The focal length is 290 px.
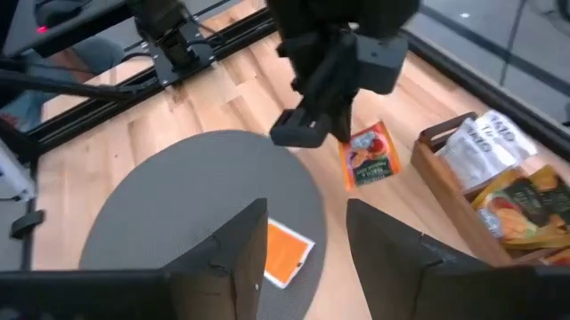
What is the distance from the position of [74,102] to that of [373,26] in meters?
0.723

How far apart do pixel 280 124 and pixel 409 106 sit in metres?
0.261

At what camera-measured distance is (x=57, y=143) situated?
1.959 ft

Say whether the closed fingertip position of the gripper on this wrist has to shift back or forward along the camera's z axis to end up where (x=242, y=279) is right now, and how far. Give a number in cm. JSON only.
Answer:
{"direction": "back", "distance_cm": 4.6}

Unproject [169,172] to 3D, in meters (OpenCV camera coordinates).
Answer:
(-0.189, 0.019, 0.486)

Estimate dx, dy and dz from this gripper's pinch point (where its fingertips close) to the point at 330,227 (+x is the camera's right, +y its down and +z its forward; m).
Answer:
(0.053, 0.066, 0.265)

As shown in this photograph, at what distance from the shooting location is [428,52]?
47.8 centimetres

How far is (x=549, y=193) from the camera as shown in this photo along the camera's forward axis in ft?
0.877

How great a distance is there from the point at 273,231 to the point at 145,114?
386 millimetres

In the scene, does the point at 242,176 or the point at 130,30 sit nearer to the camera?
the point at 242,176

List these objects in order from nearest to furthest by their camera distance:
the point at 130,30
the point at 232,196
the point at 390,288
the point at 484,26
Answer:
the point at 390,288, the point at 232,196, the point at 130,30, the point at 484,26

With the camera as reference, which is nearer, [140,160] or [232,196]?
[232,196]

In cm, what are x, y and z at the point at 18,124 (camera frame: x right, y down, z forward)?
(-52.5, -7.5, 56.9)

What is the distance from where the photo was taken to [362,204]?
9.8 centimetres

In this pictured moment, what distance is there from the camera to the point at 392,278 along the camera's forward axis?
73 mm

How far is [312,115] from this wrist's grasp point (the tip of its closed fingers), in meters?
0.184

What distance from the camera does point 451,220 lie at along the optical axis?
1.126 feet

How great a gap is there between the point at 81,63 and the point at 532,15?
2163 millimetres

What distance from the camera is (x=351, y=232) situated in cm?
10.0

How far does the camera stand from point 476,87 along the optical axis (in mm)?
420

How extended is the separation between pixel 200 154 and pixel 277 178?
15.0cm

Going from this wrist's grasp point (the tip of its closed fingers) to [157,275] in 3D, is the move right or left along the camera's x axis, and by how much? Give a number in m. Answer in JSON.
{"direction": "left", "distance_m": 0.026}

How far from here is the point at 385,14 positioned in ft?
0.654

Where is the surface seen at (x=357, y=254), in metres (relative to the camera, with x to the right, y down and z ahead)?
(0.025, 0.031, 0.095)

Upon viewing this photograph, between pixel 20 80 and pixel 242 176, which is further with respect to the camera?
pixel 20 80

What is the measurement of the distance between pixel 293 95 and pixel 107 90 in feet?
1.224

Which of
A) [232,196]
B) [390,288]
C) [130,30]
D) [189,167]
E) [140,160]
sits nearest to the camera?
[390,288]
